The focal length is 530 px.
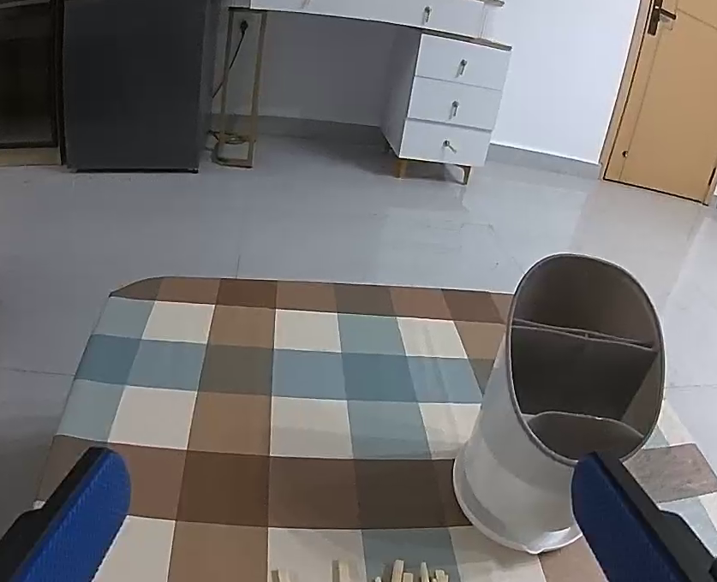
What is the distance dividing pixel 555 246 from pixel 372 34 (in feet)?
3.70

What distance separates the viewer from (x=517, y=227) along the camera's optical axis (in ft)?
5.66

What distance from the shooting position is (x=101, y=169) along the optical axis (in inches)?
63.30

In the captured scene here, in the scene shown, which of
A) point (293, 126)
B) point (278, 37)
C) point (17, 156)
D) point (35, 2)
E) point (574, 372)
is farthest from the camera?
point (293, 126)

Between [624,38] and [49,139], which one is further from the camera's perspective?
[624,38]

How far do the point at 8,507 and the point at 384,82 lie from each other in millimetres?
2027

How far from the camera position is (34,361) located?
2.793ft

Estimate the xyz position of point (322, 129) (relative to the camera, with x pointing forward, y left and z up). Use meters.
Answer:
(2.178, 0.151, 0.687)

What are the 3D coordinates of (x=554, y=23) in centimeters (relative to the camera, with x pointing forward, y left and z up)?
(202.7, -87.5, 119.7)

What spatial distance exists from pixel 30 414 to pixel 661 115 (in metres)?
2.88

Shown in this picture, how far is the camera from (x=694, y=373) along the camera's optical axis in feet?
3.78

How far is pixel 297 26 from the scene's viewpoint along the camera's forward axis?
1938 mm

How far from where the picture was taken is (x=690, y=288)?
1.58 meters

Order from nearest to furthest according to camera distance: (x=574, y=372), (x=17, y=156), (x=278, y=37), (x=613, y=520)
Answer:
(x=613, y=520) → (x=574, y=372) → (x=17, y=156) → (x=278, y=37)

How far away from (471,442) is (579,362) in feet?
0.30

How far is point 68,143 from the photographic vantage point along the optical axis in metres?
1.53

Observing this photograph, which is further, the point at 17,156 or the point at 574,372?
the point at 17,156

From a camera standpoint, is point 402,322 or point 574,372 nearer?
point 574,372

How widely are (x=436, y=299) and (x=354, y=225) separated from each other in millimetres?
962

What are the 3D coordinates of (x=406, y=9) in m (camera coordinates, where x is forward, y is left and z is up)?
(1.520, -0.156, 0.901)

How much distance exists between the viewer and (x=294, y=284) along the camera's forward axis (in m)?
0.57

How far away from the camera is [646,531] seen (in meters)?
0.07

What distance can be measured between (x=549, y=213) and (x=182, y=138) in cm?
134.3
